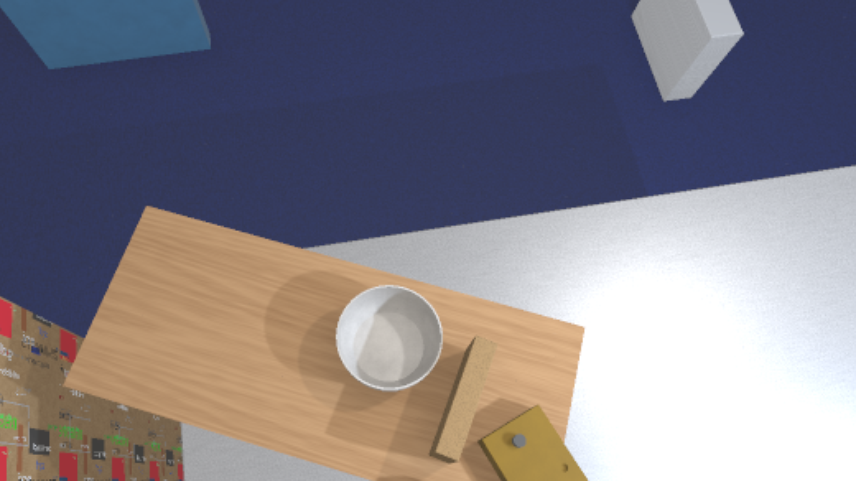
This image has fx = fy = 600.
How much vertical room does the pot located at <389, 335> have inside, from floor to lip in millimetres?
56
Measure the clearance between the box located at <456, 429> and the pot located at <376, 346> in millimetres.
30
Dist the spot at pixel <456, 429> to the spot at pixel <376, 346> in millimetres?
162
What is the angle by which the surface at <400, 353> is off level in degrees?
0
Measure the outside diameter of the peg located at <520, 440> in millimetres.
15
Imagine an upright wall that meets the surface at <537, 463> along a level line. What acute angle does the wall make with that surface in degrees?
90
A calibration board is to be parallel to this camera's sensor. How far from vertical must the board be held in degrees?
67
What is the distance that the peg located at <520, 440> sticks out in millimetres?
9
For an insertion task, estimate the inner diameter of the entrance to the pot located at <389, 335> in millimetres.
122
